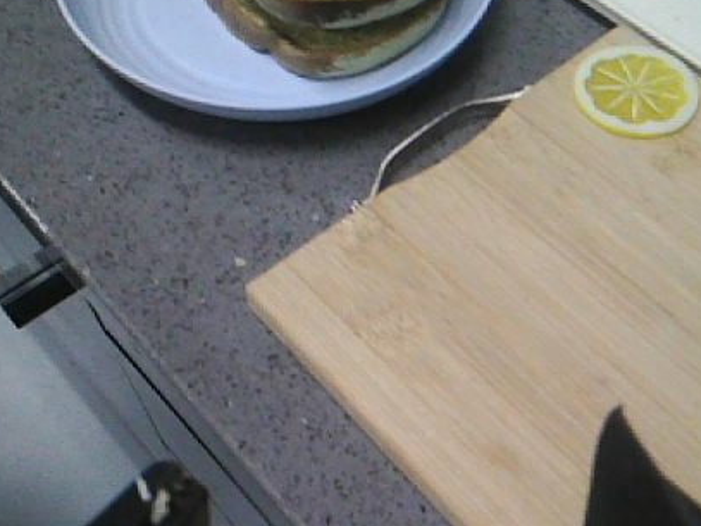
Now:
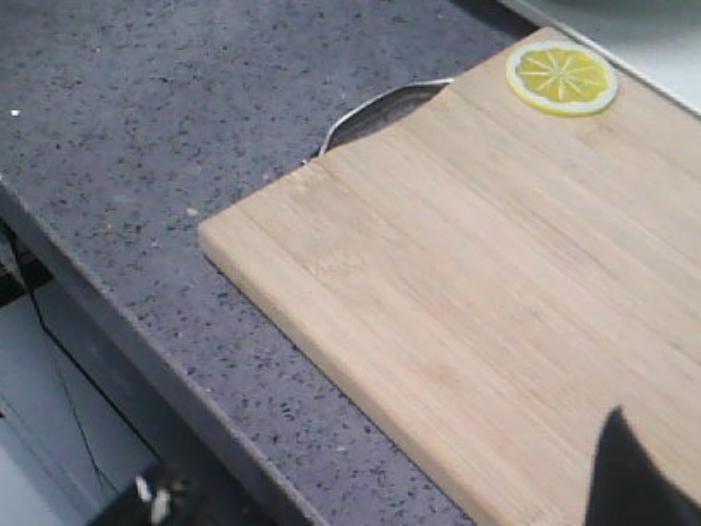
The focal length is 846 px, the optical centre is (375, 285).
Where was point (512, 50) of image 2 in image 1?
[581, 59]
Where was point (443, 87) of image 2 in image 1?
[505, 106]
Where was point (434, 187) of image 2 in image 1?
[494, 230]
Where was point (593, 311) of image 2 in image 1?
[665, 376]
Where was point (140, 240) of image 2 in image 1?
[188, 296]
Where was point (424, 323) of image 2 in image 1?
[482, 394]
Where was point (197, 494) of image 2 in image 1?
on the gripper
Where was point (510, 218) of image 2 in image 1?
[576, 265]
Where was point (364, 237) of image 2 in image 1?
[418, 293]
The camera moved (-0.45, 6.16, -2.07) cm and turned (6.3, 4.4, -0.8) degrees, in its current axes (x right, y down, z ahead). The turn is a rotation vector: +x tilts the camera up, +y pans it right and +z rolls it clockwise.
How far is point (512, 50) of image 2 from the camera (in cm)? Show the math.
Same point in image 1: (581, 59)
Lens distortion: small
Without the rotation = (581, 59) rotated by (-6.3, -4.4, 0.8) degrees = (512, 161)
Parallax in y = 161 - 50 = 111 px
Pixels from centre = 161 - 285 = -124 px
Depth = (focal length · move down - pixels from centre · move ahead) / parallax = (846 · 6.16 - (-124) · (-2.07)) / 111 = (5211.36 - 256.68) / 111 = 4954.68 / 111 = 44.6 cm
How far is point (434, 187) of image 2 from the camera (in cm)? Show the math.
Same point in image 1: (494, 230)
Lens distortion: small
Without the rotation = (494, 230) rotated by (-6.3, -4.4, 0.8) degrees = (428, 324)
Parallax in y = 324 - 187 = 137 px
Pixels from centre = 324 - 285 = 39 px
Depth = (focal length · move down - pixels from centre · move ahead) / parallax = (846 · 6.16 - 39 · (-2.07)) / 137 = (5211.36 - (-80.73)) / 137 = 5292.09 / 137 = 38.6 cm
